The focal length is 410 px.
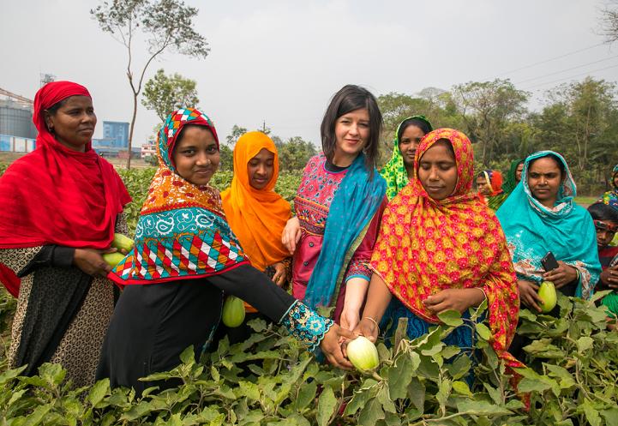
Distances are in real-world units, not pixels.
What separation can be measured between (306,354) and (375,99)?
1.35 metres

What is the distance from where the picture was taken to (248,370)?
194cm

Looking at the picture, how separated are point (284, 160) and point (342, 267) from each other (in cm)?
1942

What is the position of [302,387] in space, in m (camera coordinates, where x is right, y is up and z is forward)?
(-0.02, -0.52, 1.21)

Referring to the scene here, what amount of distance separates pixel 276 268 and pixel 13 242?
1.29m

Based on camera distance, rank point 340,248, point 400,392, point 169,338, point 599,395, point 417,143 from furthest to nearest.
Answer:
point 417,143 → point 340,248 → point 169,338 → point 599,395 → point 400,392

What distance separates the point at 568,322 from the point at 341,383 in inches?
42.3

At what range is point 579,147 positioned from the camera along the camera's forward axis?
2886cm

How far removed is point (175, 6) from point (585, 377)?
25.2 metres

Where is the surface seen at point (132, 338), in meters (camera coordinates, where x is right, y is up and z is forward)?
(-0.67, -0.48, 1.55)

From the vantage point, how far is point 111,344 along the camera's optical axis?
159 centimetres

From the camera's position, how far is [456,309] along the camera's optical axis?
173cm

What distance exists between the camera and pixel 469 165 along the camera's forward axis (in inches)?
74.9

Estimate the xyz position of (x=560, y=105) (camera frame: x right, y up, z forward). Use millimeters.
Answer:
(20445, 8792, 33156)

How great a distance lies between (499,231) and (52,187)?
2177 millimetres

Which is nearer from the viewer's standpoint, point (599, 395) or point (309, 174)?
point (599, 395)

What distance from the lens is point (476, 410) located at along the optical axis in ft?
3.40

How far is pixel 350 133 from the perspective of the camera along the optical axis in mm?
2053

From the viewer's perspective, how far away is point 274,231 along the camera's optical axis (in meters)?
2.42

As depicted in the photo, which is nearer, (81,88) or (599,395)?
(599,395)

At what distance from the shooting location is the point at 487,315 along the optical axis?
181cm

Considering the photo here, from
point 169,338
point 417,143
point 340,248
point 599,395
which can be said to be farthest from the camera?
point 417,143
